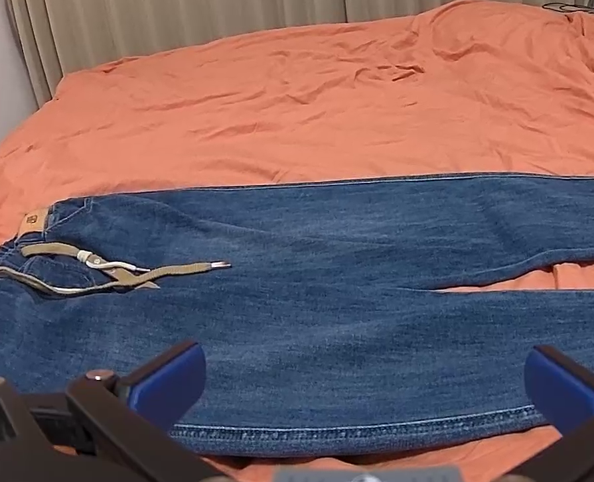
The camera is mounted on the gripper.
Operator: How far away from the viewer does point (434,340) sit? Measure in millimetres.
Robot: 417 mm
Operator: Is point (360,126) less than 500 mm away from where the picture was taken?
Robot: no
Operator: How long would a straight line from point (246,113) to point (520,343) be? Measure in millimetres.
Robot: 645 mm
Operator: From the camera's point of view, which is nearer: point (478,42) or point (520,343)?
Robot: point (520,343)
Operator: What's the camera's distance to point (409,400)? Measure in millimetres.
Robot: 367 mm
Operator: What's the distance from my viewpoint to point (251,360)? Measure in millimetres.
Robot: 414 mm
